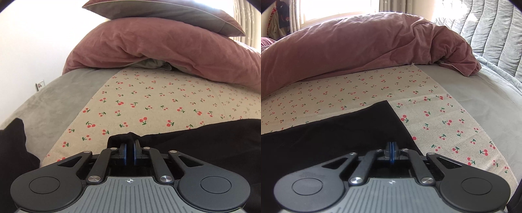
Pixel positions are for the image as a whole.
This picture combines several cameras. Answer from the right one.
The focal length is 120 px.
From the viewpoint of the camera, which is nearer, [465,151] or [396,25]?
[465,151]

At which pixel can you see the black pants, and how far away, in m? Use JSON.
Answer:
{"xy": [342, 131], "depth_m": 0.176}

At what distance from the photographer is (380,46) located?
1.125 feet

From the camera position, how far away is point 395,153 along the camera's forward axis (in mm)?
99

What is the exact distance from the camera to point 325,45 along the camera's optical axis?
0.895 ft

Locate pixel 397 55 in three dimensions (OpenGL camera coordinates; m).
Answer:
(0.012, 0.196, -0.369)

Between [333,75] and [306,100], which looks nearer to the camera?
[306,100]

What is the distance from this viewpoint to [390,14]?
372 millimetres

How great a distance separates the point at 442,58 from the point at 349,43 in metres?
0.36

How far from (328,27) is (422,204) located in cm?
45.0

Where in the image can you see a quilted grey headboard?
(489, 33)

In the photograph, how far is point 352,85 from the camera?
0.29 metres

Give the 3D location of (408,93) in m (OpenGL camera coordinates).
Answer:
(0.032, 0.046, -0.258)

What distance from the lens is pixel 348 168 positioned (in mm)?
65

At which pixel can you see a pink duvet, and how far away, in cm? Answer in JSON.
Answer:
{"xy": [358, 46], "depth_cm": 31.6}

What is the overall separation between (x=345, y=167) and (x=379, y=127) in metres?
0.12

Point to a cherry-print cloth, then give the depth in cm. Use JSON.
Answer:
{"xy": [440, 114], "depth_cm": 21.0}

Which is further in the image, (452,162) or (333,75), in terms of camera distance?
(333,75)

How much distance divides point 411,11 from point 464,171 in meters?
2.36

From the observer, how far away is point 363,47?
324 mm

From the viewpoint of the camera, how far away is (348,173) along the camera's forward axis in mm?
63
